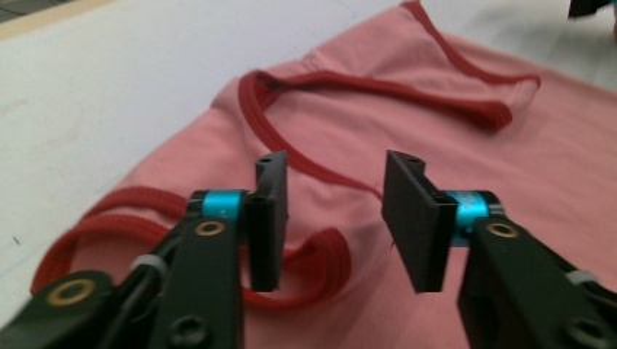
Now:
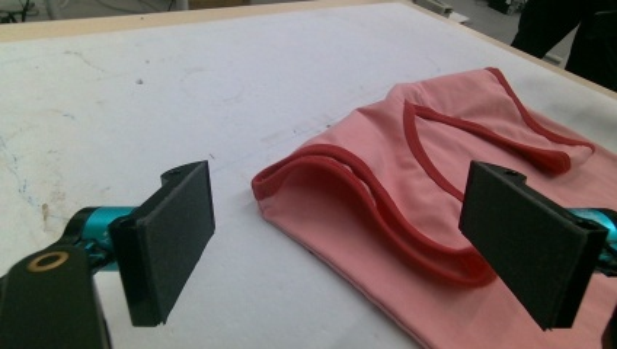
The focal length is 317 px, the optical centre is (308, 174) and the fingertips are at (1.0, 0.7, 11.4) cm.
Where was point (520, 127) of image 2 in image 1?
[448, 73]
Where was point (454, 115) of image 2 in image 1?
[364, 74]
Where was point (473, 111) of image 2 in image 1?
[387, 64]
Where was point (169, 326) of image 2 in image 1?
out of view
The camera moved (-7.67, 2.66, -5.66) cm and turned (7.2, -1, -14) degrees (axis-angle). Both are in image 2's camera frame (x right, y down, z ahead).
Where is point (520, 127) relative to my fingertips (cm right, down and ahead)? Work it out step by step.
Same point in image 1: (448, 73)
Lens distortion: small
With the camera's turn undone = (448, 73) rotated by (-7.2, 1, 14) degrees = (466, 151)
Shift in x = 466 − 520 = -54 px
Pixels from centre = 466 − 308 = 158 px
Depth = (focal length × move right − pixels from centre × move ahead) ÷ shift = (317 × (-7.67) − 158 × (-5.66)) ÷ (-54) = (-2431.39 − (-894.28)) ÷ (-54) = -1537.11 ÷ (-54) = 28.5 cm
Right of the camera ≈ 19.2 cm
Down from the camera ≈ -4.3 cm
Offset = (right, down, depth) − fingertips = (19.2, -4.3, 28.5) − (1.0, 0.7, 11.4) = (18.2, -5.0, 17.1) cm
Between the fingers? no
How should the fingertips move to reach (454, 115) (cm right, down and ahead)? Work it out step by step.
Same point in image 1: (364, 74)
Lens distortion: small
With the camera's turn undone = (364, 74) rotated by (-7.2, 1, 14) degrees = (385, 132)
Shift in x = 385 − 454 = -69 px
Pixels from centre = 385 − 308 = 77 px
Depth = (focal length × move right − pixels from centre × move ahead) ÷ shift = (317 × (-7.67) − 77 × (-5.66)) ÷ (-69) = (-2431.39 − (-435.82)) ÷ (-69) = -1995.57 ÷ (-69) = 28.9 cm
Right of the camera = (x − centre x) × depth ÷ focal length = (454 − 308) × 28.9 ÷ 317 = 13.3 cm
Down from the camera = (y − centre y) × depth ÷ focal length = (115 − 174) × 28.9 ÷ 317 = -5.4 cm
Offset = (right, down, depth) − fingertips = (13.3, -5.4, 28.9) − (1.0, 0.7, 11.4) = (12.3, -6.1, 17.5) cm
Between the fingers? no
